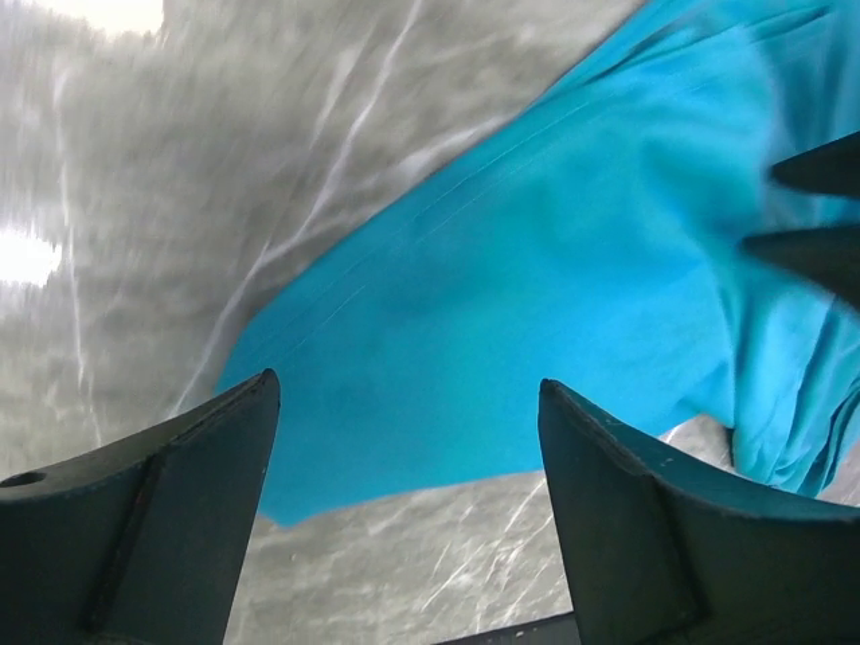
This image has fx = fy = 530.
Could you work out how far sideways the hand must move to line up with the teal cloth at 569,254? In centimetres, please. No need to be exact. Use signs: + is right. 7
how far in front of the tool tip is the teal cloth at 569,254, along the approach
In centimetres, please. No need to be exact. 9
